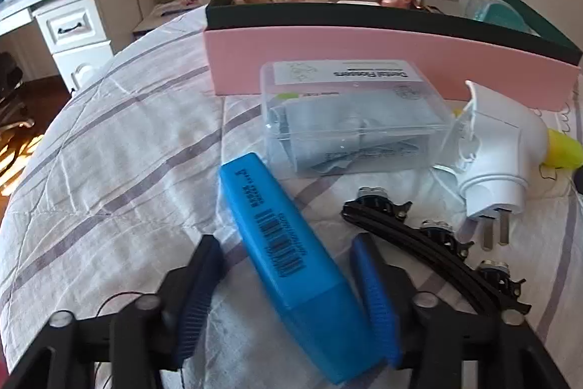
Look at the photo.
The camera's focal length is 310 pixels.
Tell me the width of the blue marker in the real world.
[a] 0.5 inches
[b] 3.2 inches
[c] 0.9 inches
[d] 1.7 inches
c

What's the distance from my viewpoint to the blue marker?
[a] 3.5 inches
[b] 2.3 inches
a

